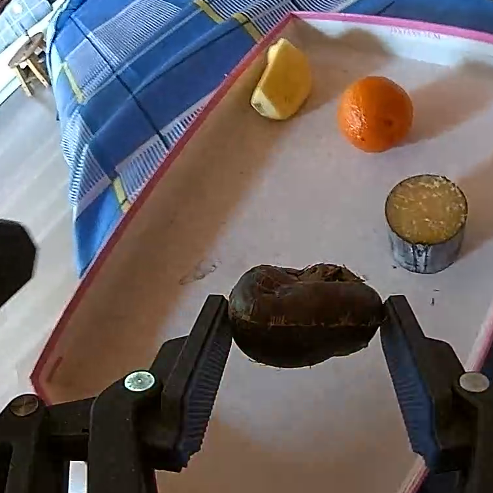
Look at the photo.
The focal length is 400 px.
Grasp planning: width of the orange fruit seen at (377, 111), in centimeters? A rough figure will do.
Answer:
4
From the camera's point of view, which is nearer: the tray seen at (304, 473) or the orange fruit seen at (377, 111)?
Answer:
tray
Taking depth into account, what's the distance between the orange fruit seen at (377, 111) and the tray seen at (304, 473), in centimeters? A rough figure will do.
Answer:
17
